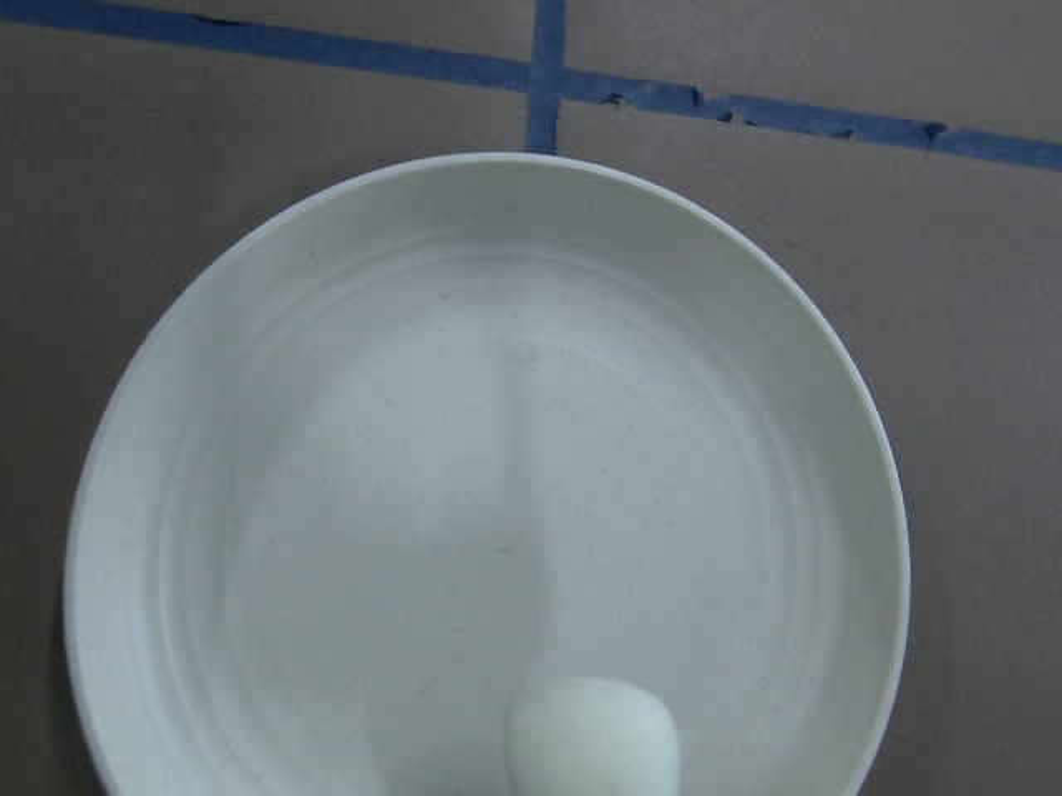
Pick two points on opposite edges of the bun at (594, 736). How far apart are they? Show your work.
True size ~ 4.2 cm
Edges: (505, 736), (677, 736)
Size in pixels = 677 - 505 = 172 px
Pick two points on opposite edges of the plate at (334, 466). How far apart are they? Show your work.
True size ~ 20.0 cm
Edges: (82, 474), (896, 474)
Size in pixels = 896 - 82 = 814 px
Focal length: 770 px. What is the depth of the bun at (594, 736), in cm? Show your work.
Depth = focal length * true size / size in pixels = 770 * 4.2 / 172 = 18.8 cm
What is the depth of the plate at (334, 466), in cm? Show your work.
Depth = focal length * true size / size in pixels = 770 * 20.0 / 814 = 18.9 cm
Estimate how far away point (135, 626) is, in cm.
18.0
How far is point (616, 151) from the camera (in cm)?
23.4
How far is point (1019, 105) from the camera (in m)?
0.261
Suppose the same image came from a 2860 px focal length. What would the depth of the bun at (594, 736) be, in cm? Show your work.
Depth = focal length * true size / size in pixels = 2860 * 4.2 / 172 = 69.8 cm
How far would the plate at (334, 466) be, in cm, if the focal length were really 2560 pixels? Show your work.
Depth = focal length * true size / size in pixels = 2560 * 20.0 / 814 = 62.9 cm
